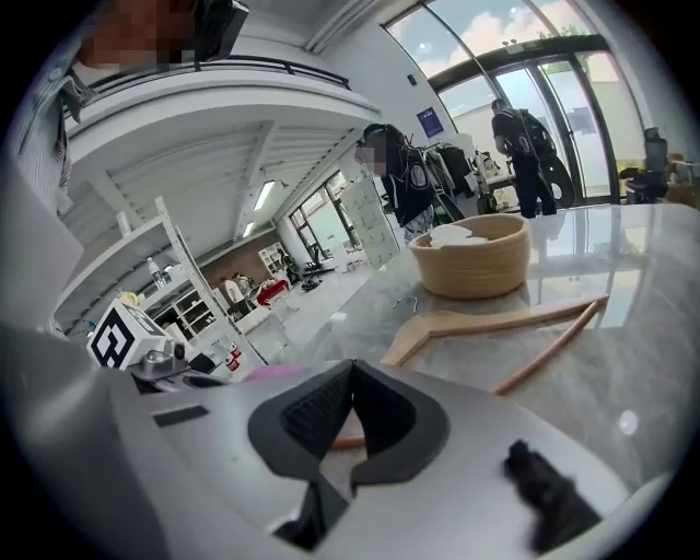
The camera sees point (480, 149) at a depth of 180 cm.
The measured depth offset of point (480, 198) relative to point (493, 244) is 187 cm.
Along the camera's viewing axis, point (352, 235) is 461 cm out.
